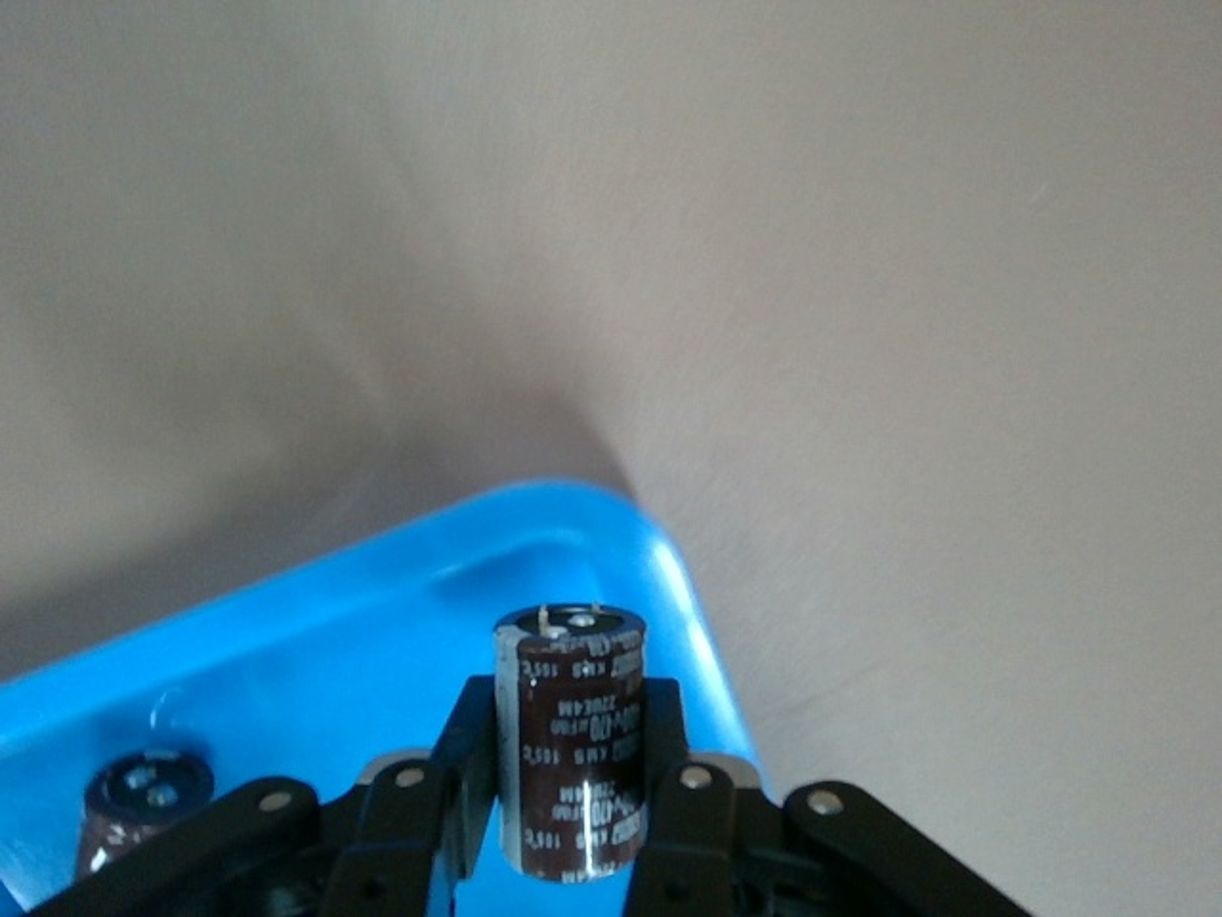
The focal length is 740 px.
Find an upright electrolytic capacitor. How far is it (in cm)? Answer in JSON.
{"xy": [568, 734], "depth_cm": 13.1}
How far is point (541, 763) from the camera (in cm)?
13.2
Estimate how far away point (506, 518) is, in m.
0.169
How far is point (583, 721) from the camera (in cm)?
13.1
